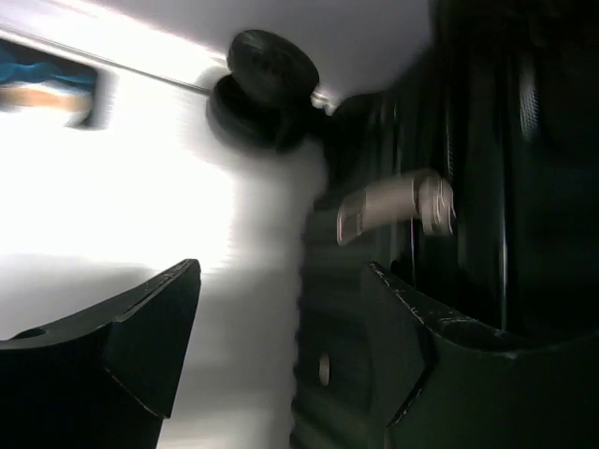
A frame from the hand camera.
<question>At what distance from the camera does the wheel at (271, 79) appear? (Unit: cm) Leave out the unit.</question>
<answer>19.7</answer>
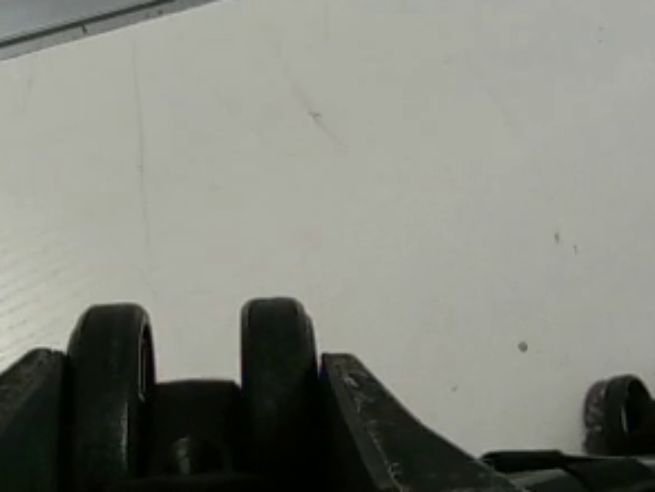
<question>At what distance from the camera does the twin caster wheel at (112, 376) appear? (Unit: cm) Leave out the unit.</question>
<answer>12.8</answer>
